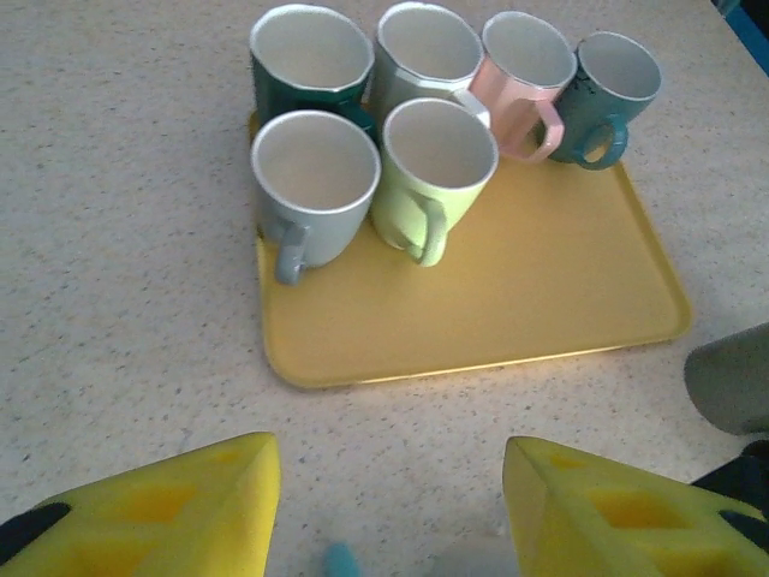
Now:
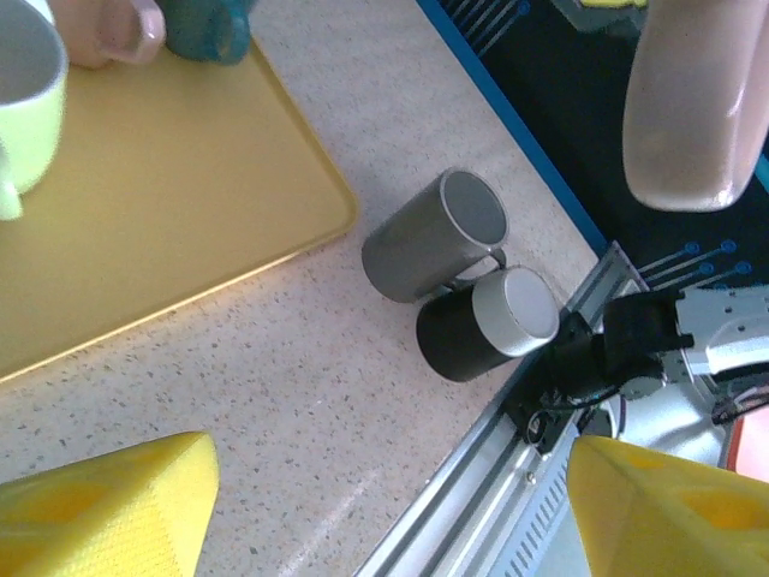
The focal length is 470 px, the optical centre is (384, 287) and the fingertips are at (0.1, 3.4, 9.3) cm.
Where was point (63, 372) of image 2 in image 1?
[416, 388]
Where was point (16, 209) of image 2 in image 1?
[437, 259]
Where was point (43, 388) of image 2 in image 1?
[402, 396]
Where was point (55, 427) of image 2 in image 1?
[403, 428]
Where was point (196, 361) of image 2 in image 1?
[510, 416]
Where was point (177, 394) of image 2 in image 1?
[489, 439]
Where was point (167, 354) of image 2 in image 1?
[490, 401]
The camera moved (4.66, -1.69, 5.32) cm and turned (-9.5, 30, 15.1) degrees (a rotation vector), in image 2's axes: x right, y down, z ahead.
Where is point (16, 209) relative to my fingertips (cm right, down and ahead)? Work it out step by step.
In image 1: (437, 259)
Lens distortion: small
Without the rotation = (437, 259) rotated by (9.5, -30, -15.1) degrees = (157, 193)
Shift in x = 157 - 16 = 141 px
Pixels from centre = 157 - 384 = -227 px
Depth = (focal length * move right - pixels from centre * move ahead) / shift = (470 * 4.66 - (-227) * 5.32) / 141 = (2190.2 - (-1207.64)) / 141 = 3397.84 / 141 = 24.1 cm
Right of the camera: about -19.2 cm
Down from the camera: about -4.1 cm
From the fingertips = (right, down, depth) - fingertips = (-19.2, -4.1, 24.1) - (0.1, 3.4, 9.3) = (-19.3, -7.5, 14.8) cm
If I closed now, would that point be between the fingertips? no
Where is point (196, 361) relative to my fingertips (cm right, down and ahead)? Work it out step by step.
In image 1: (510, 416)
Lens distortion: small
Without the rotation = (510, 416) rotated by (9.5, -30, -15.1) degrees = (279, 330)
Shift in x = 279 - 196 = 83 px
Pixels from centre = 279 - 384 = -105 px
Depth = (focal length * move right - pixels from centre * move ahead) / shift = (470 * 4.66 - (-105) * 5.32) / 83 = (2190.2 - (-558.6)) / 83 = 2748.8 / 83 = 33.1 cm
Right of the camera = (x - centre x) * depth / focal length = (196 - 384) * 33.1 / 470 = -13.2 cm
Down from the camera = (y - centre y) * depth / focal length = (361 - 287) * 33.1 / 470 = 5.2 cm
From the fingertips = (right, down, depth) - fingertips = (-13.2, 5.2, 33.1) - (0.1, 3.4, 9.3) = (-13.3, 1.8, 23.8) cm
If I closed now, would that point be between the fingertips? no
